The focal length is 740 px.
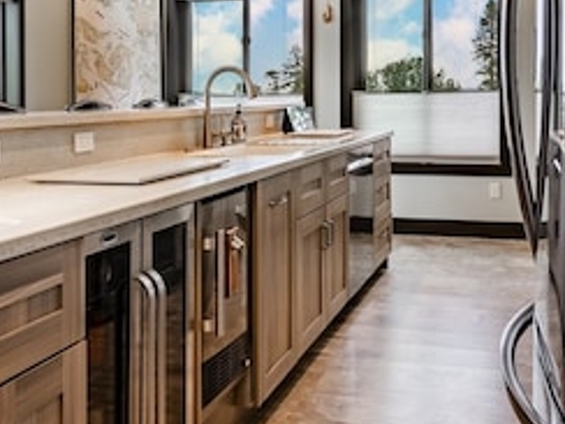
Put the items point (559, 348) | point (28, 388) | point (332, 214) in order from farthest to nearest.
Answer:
point (332, 214), point (28, 388), point (559, 348)

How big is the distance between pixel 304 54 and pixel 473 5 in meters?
1.55

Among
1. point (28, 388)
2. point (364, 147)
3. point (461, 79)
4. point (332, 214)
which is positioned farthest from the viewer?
point (461, 79)

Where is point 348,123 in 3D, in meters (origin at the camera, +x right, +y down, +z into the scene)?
(0.60, -0.81, 6.64)

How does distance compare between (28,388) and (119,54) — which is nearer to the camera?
(28,388)

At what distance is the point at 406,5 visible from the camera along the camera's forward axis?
636 centimetres

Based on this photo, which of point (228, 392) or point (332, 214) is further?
point (332, 214)

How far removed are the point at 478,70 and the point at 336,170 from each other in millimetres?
3141

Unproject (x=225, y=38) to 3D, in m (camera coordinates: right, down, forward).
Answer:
(-0.54, -1.69, 6.99)

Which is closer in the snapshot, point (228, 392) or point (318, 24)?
point (228, 392)

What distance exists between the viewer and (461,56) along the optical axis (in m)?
6.29

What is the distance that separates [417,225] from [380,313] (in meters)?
2.51

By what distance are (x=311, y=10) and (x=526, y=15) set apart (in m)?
1.86

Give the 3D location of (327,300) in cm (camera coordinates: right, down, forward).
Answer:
(22, 40, 357)

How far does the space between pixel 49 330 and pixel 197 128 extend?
2.36 meters

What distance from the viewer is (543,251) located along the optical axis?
4.30ft

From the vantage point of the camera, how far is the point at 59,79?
731 centimetres

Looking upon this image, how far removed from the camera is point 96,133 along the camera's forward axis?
2856mm

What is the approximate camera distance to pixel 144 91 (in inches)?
283

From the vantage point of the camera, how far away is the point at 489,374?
129 inches

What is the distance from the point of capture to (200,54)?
7.09 m

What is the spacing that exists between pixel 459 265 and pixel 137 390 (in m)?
3.79

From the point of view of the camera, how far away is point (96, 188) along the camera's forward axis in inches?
83.3
